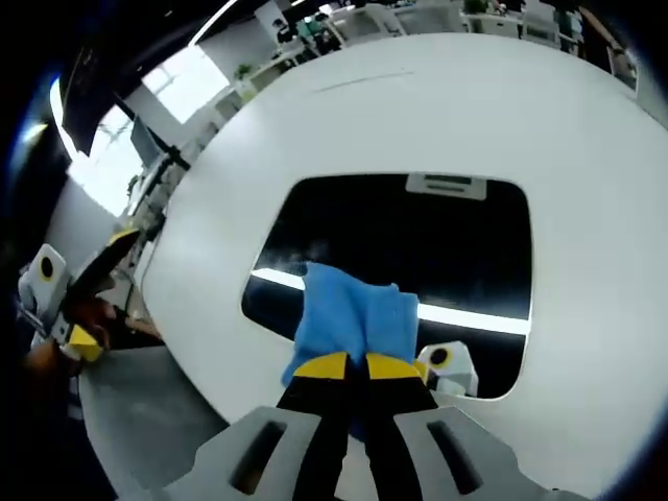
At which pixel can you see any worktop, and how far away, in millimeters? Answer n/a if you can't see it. column 313, row 137, 283 mm
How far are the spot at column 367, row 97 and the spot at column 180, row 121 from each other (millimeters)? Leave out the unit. 5118
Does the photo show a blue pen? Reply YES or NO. NO
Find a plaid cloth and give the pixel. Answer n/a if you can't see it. n/a
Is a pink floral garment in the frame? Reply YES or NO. NO
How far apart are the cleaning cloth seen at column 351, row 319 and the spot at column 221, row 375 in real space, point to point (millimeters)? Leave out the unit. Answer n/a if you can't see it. 156
